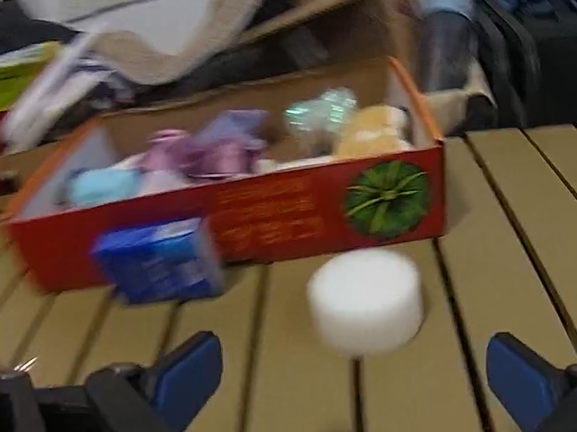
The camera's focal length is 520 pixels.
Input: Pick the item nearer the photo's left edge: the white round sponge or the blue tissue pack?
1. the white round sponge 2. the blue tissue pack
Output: 2. the blue tissue pack
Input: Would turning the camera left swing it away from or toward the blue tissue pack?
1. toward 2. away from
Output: 1. toward
